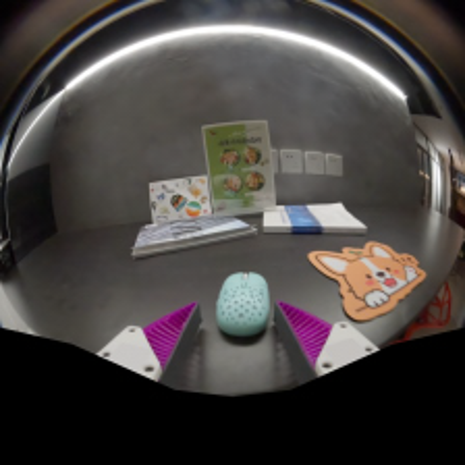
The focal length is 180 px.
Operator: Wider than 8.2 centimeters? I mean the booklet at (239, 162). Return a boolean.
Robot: true
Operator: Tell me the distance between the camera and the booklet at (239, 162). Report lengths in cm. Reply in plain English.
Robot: From where the picture was taken, the booklet at (239, 162) is about 55.1 centimeters away.
